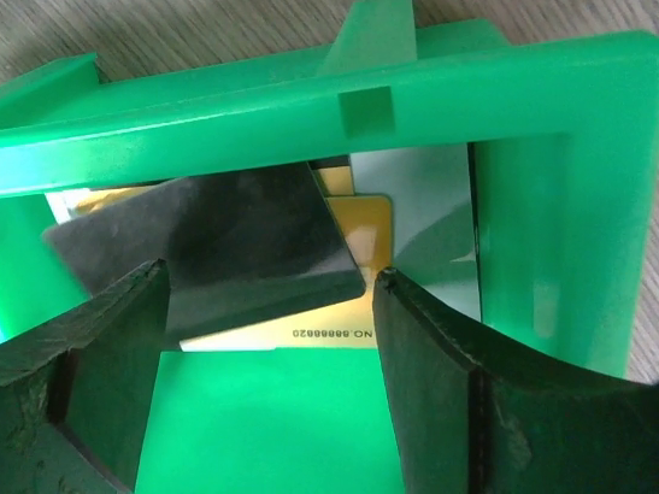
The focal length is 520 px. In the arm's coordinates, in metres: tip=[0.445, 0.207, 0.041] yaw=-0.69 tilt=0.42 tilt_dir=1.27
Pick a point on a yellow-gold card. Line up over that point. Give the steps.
Yellow-gold card: pixel (336, 325)
Going straight down, the gripper lands at: (270, 269)
Gap right in the image: about 0.019 m
Gap up in the image: about -0.020 m
Image right, in the arm's axes = (cos(yaw), sin(yaw)) = (cos(-0.69), sin(-0.69)) = (0.771, -0.637)
Image up, in the arm's axes = (-sin(yaw), cos(yaw)) = (0.637, 0.771)
Move = gap right * image right + gap up * image up = 0.019 * (0.771, -0.637) + (-0.020) * (0.637, 0.771) = (0.002, -0.028) m
New position = tip + move = (0.445, 0.207) + (0.002, -0.028) = (0.447, 0.179) m
Length of the move = sqrt(0.002^2 + (-0.028)^2) = 0.028 m
Lined up to begin with (within 0.02 m)? 0.028 >= 0.02, so no
